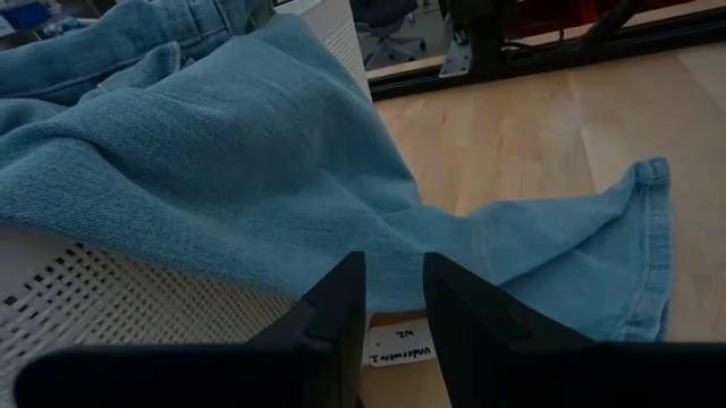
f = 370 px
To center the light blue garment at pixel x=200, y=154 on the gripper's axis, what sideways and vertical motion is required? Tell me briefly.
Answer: Move 7.2 centimeters left and 2.8 centimeters up.
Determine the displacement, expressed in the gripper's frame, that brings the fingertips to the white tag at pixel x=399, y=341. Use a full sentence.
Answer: Move the gripper 1.6 centimeters right, 14.0 centimeters down and 13.6 centimeters forward.
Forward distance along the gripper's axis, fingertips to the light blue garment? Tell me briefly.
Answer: Something like 3.8 centimeters.
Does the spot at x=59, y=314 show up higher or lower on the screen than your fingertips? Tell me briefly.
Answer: The spot at x=59, y=314 is lower in the picture.
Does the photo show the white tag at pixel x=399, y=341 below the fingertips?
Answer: Yes.
